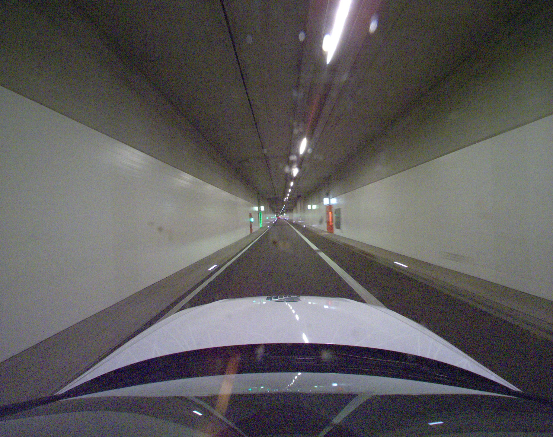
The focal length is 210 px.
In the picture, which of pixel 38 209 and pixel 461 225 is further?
pixel 461 225

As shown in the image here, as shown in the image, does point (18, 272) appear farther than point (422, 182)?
No

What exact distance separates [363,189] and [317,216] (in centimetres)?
1428

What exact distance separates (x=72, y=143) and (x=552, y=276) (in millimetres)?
7879

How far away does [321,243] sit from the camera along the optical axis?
11459 millimetres

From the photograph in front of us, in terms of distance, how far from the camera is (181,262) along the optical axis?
20.5 ft

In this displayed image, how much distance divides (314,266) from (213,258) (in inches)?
152

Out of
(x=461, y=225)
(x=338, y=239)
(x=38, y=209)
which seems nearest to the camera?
(x=38, y=209)

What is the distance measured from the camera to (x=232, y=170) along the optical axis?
1350 cm

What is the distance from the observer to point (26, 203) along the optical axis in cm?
252

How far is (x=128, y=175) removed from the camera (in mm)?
4212

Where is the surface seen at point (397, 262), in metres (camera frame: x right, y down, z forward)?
(3.72, 1.41, 6.58)

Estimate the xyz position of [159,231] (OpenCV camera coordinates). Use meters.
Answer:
(-3.04, 0.35, 5.21)

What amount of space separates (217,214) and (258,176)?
8039 mm

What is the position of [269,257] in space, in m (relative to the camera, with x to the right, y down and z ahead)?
(-0.43, 1.53, 8.00)

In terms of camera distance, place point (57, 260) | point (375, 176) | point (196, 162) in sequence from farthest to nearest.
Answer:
1. point (375, 176)
2. point (196, 162)
3. point (57, 260)

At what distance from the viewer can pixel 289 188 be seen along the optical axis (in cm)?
2539

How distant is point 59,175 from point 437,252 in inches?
327

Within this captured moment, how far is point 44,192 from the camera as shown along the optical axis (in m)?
2.72

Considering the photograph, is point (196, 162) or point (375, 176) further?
point (375, 176)

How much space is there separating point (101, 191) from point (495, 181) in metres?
7.54

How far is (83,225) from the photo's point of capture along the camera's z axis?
324cm

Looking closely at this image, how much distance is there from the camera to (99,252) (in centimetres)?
349
